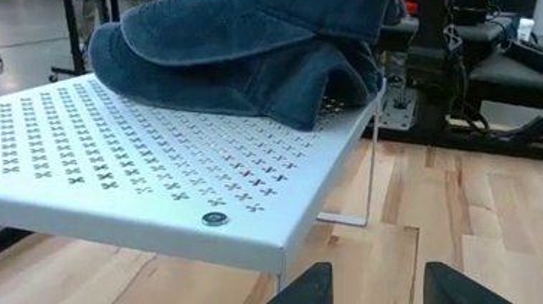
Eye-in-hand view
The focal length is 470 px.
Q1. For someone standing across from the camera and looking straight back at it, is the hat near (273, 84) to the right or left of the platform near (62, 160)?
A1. left

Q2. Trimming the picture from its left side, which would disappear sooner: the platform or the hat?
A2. the platform

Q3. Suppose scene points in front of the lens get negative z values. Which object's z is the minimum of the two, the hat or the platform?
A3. the hat

